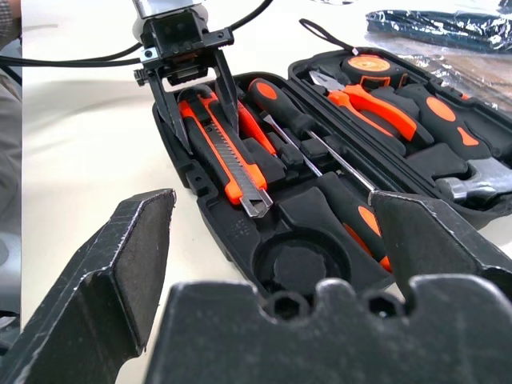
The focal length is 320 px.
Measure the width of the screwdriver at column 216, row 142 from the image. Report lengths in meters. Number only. 0.034
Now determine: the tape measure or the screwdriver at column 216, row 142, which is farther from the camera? tape measure
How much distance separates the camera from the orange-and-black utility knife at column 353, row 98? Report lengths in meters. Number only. 0.315
